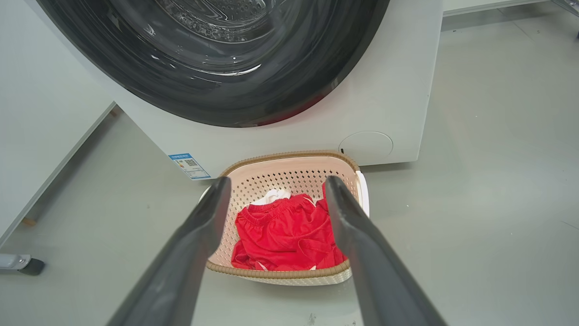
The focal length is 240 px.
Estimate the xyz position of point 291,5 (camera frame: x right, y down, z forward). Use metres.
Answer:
(0.004, -0.224, 0.351)

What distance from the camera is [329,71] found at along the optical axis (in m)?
0.37

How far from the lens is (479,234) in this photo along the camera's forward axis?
1.394ft

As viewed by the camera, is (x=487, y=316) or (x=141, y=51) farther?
(x=141, y=51)

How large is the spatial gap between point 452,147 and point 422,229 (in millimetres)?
233

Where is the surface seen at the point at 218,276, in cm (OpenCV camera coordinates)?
(-16.1, 25.9, 52.7)

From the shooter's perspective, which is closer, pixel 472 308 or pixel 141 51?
pixel 472 308

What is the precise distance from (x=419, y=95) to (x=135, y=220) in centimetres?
81.0

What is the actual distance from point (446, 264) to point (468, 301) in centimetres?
6.4

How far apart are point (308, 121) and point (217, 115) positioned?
0.18 m

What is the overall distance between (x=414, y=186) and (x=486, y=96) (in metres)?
0.36

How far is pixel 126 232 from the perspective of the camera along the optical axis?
68.6 cm

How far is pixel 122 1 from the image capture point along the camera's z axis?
0.38m

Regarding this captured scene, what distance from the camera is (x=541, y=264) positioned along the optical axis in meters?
0.36

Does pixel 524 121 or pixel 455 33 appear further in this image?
pixel 455 33

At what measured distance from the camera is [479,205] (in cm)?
46.0

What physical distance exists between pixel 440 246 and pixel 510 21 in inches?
36.31

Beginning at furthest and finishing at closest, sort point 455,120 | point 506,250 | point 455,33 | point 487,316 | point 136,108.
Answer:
point 455,33 > point 455,120 > point 136,108 > point 506,250 > point 487,316

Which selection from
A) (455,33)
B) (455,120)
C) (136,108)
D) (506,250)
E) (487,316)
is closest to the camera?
(487,316)

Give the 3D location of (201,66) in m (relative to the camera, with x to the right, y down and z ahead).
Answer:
(-0.156, -0.172, 0.433)

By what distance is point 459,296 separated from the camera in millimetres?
372

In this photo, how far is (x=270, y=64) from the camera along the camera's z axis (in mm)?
395

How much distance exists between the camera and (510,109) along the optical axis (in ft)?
1.92
